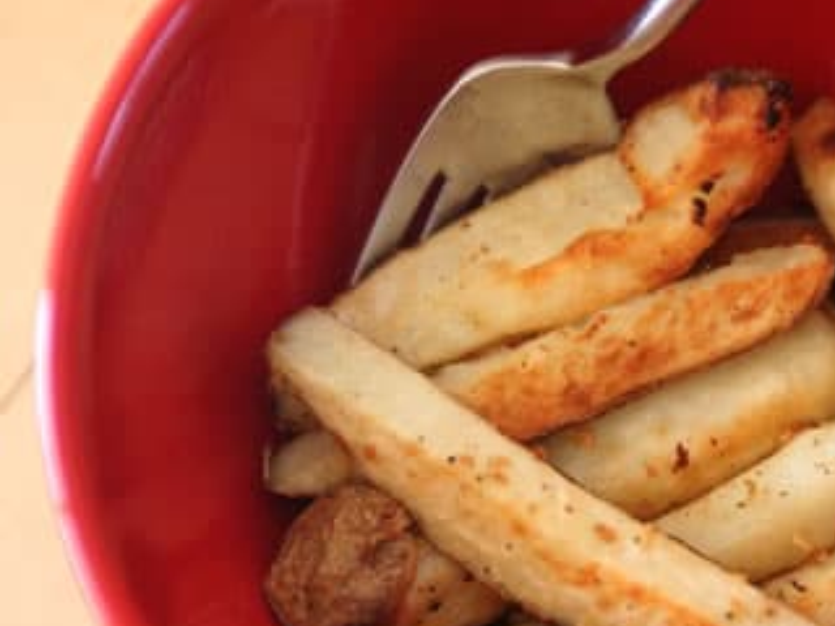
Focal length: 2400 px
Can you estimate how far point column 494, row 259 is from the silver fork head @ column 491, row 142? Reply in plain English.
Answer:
The Euclidean distance from the silver fork head @ column 491, row 142 to point column 494, row 259 measures 26 millimetres.
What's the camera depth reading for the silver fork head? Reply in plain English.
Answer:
In this image, the depth of the silver fork head is roughly 352 millimetres.
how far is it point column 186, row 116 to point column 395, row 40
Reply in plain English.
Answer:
The Euclidean distance from point column 186, row 116 to point column 395, row 40 measures 37 millimetres.
